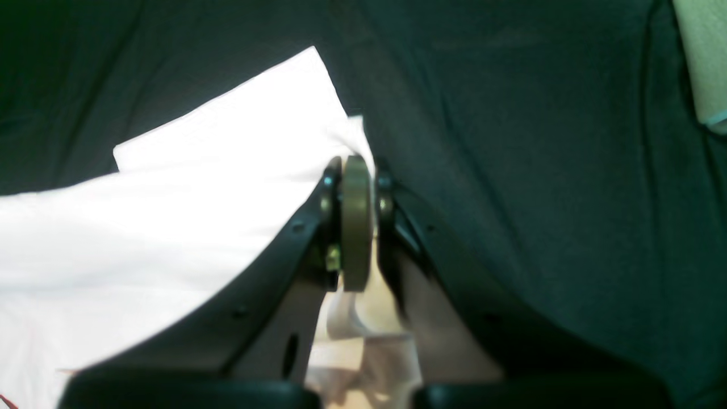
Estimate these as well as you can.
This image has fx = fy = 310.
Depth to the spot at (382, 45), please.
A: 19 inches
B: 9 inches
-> B: 9 inches
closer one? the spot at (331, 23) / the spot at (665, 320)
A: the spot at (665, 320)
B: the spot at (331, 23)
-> A: the spot at (665, 320)
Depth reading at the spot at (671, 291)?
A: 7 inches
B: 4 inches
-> A: 7 inches
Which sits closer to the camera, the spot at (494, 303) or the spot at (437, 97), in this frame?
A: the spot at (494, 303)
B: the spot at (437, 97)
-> A: the spot at (494, 303)
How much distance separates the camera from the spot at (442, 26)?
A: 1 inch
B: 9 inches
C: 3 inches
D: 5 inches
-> B: 9 inches
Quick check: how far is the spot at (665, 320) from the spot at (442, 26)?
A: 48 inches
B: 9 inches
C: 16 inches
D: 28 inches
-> B: 9 inches
